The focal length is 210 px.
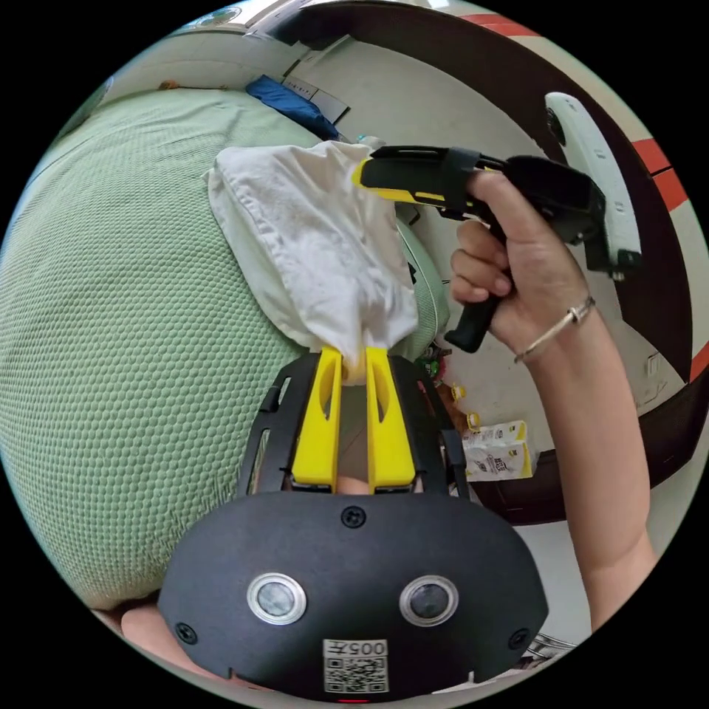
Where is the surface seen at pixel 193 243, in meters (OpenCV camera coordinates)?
(-0.165, -0.117, 0.148)

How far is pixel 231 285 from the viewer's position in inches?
6.80

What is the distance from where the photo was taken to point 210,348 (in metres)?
0.147

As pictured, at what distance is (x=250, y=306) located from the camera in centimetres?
18.2

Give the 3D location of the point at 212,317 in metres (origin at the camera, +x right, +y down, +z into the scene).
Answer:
(-0.128, -0.037, 0.153)

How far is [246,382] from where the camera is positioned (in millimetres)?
161

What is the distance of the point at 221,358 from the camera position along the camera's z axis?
0.497 ft

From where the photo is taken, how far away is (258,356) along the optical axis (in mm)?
175

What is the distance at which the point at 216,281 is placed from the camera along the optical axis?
16.3 cm

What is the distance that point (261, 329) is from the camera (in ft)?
0.602

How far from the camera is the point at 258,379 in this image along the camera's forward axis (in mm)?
170
